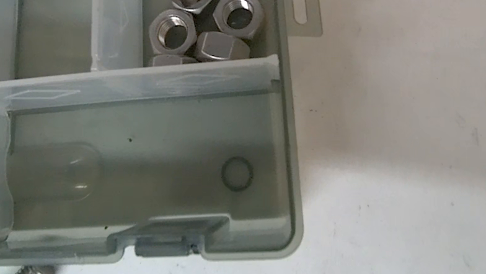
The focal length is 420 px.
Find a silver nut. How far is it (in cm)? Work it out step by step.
Pixel: (219, 46)
Edges: (197, 46), (247, 46)
Apparent size = 247 - 197 = 50 px
Actual size ≈ 2.3 cm
Depth = focal length × actual size / apparent size = 420 × 2.3 / 50 = 19.3 cm
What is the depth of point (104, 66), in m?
0.17
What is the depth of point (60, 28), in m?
0.23
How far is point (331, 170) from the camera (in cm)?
20.0
